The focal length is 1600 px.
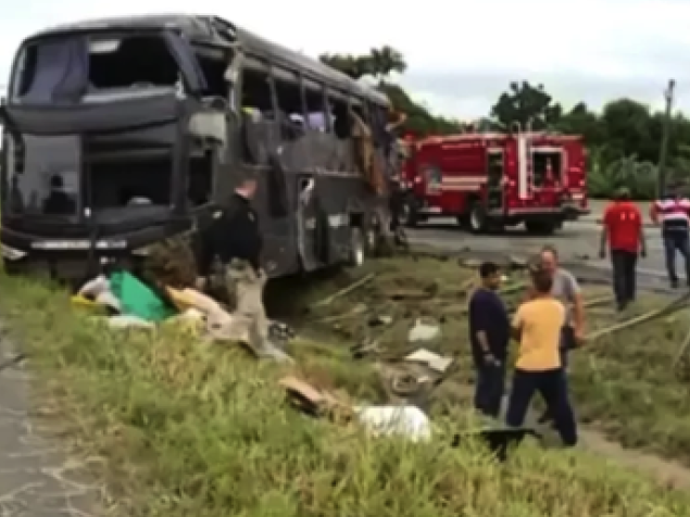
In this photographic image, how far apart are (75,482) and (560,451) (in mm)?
3845

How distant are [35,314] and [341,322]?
897 cm

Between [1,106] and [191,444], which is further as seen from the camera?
[1,106]

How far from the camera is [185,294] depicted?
14.7 meters

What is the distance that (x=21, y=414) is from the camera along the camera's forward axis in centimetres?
976

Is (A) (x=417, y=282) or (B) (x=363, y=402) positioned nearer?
(B) (x=363, y=402)

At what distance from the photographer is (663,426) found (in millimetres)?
14492

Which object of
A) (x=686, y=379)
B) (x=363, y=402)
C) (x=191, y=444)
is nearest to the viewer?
(x=191, y=444)

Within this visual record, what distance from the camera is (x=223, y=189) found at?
18876 millimetres

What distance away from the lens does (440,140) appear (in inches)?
1775

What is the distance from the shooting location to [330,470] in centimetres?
696

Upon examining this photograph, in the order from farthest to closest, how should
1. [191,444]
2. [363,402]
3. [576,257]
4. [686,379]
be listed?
[576,257], [686,379], [363,402], [191,444]

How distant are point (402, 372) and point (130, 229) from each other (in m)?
3.83

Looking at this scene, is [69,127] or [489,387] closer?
[489,387]

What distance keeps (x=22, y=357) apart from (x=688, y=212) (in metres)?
14.2

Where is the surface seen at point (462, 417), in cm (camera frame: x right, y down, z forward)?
(63, 85, 858)

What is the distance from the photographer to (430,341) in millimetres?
19784

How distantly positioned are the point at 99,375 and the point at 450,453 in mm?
3672

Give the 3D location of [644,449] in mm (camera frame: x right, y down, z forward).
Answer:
(2657, 1690, 14252)

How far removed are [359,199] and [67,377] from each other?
665 inches

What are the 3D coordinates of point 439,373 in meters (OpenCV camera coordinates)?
(1.04, 1.26, 17.64)

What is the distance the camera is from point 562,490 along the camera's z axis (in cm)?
754

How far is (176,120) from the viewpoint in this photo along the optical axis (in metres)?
18.5
